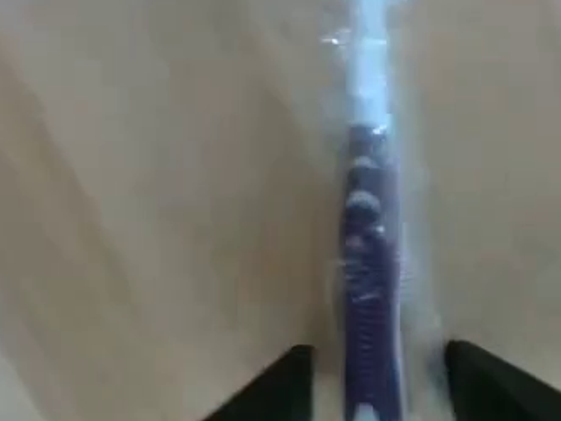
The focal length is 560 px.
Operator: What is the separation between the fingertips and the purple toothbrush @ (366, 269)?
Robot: 2.5 cm
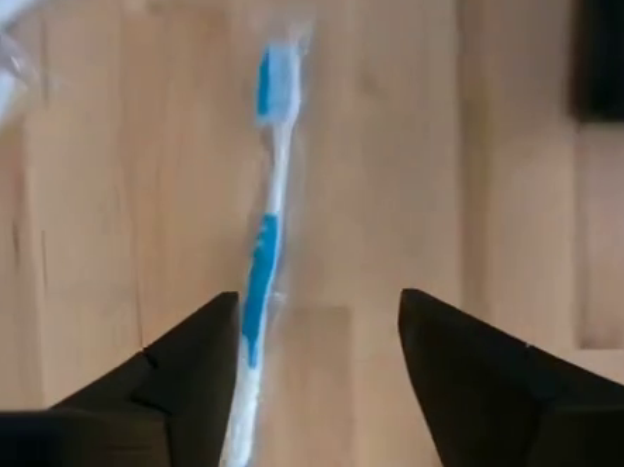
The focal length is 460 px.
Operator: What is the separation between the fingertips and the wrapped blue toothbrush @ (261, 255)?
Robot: 8.3 cm
